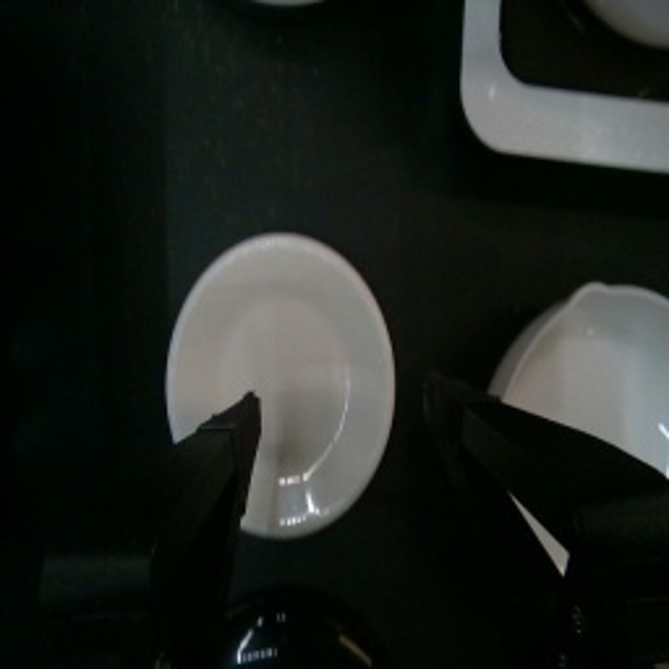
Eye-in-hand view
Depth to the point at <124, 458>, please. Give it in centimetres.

20 cm

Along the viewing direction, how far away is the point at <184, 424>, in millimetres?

187 mm

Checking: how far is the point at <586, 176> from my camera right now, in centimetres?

22 cm

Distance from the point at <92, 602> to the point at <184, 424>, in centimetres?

12 cm

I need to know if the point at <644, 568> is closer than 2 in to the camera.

no

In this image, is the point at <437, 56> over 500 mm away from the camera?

no

